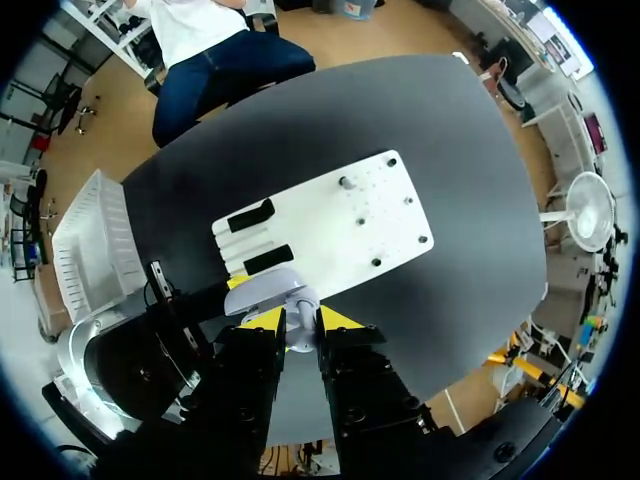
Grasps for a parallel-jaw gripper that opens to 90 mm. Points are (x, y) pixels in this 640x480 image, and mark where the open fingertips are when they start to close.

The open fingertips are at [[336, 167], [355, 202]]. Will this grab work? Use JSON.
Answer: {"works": true}

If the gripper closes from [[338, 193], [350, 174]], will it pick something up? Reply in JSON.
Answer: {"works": true}

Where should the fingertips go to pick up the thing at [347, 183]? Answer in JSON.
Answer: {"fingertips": [[342, 196], [350, 174]]}

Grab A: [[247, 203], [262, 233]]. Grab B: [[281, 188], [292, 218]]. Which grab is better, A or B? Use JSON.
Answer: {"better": "A", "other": "slips"}

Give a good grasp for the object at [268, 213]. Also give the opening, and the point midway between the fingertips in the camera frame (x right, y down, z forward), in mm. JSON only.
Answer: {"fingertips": [[249, 203], [260, 232]], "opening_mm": 43, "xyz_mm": [-73, -21, 282]}

